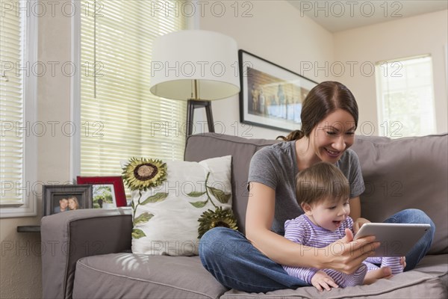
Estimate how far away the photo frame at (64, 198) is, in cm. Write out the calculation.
Opposite edges: (42, 201), (92, 200)
Real size ≈ 23.6 cm
Size in the image = sqrt((92 - 42)^2 + (201 - 200)^2) = 50 px
Focal length ≈ 490 px
Depth = focal length * real size / size in the image = 490 * 23.6 / 50 = 231.3 cm
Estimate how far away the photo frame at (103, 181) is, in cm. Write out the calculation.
Opposite edges: (76, 183), (123, 183)
Real size ≈ 24.4 cm
Size in the image = 123 - 76 = 47 px
Depth = focal length * real size / size in the image = 490 * 24.4 / 47 = 254.4 cm
